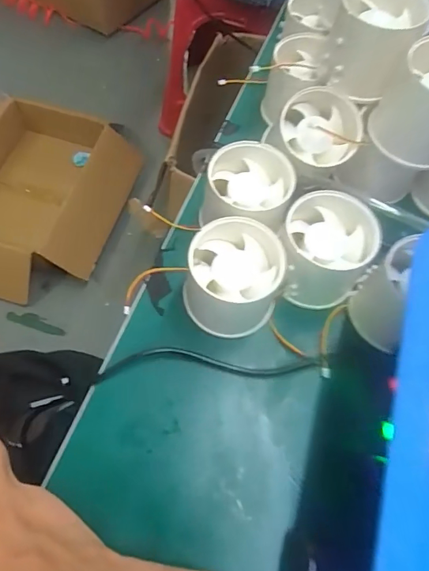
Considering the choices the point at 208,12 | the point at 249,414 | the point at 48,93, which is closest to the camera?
the point at 249,414

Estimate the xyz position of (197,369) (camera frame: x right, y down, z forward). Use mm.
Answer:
(-10, 48, 264)

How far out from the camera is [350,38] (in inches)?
10.19

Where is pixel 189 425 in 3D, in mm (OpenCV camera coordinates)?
(-14, 76, 252)

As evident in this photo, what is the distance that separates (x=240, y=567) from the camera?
0.736 feet

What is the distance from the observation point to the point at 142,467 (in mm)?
240

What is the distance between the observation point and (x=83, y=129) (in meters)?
1.158

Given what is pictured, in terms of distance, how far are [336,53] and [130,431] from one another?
253 millimetres

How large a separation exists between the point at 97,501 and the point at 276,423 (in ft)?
0.332

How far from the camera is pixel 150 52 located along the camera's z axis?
140.8 cm

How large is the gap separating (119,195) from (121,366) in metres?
1.138

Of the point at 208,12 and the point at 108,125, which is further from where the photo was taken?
the point at 108,125

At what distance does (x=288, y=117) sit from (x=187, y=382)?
0.592 ft

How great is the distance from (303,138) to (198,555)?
0.784 feet

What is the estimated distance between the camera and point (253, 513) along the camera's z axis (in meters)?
0.235

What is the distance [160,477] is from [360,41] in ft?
0.880

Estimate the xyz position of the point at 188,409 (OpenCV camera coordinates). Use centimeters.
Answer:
(-1.5, 6.9, 25.5)

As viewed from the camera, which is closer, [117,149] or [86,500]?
[86,500]

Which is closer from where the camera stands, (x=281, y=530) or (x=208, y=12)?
(x=281, y=530)

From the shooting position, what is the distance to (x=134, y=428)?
0.248 meters

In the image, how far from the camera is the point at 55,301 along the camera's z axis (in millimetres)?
1023

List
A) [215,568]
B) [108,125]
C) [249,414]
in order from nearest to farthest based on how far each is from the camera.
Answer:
[215,568], [249,414], [108,125]

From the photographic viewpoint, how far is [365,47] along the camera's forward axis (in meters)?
0.258
